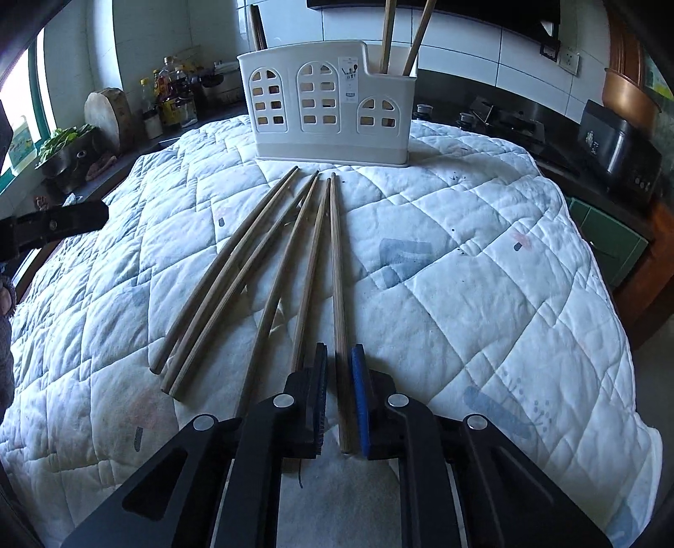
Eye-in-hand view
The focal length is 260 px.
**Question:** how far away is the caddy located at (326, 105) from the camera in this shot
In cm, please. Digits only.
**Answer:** 21.9

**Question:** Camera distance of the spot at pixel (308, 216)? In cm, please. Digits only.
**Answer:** 20.3

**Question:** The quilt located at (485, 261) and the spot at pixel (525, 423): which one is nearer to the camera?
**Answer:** spot at pixel (525, 423)

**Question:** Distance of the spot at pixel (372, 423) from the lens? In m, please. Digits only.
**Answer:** 0.072

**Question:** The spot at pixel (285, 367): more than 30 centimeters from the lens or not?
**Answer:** no

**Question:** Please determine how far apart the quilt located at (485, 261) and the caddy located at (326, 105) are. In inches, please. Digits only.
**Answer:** 8.3

